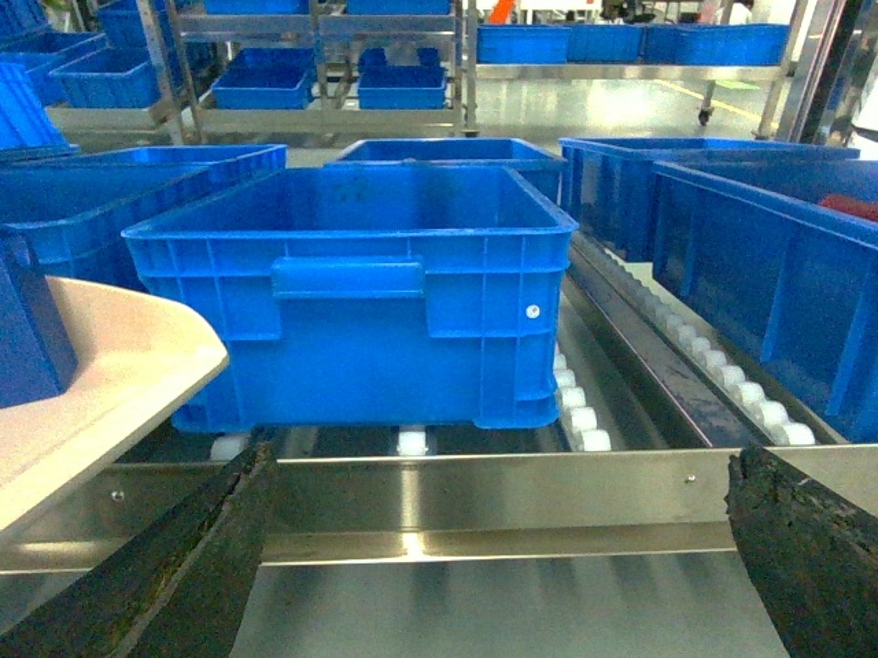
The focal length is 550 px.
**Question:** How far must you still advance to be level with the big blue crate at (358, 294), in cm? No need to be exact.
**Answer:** To be level with the big blue crate at (358, 294), the gripper must still advance 27 cm.

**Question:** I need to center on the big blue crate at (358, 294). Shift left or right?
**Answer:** In this image, the big blue crate at (358, 294) sits on the gripper's left.

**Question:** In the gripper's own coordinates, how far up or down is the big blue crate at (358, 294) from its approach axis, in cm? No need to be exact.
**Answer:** The gripper's vertical error to the big blue crate at (358, 294), expressed in its own frame, is 9 cm down.

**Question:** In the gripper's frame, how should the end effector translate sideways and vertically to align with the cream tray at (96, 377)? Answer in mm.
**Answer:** In the gripper's frame, pointing the fingers straight at the cream tray at (96, 377) calls for a shift of 210 mm to the left and 102 mm down.

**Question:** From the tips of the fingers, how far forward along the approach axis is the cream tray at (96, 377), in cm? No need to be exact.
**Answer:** Projected onto the approach axis, the distance from the fingertips to the cream tray at (96, 377) comes to 17 cm.

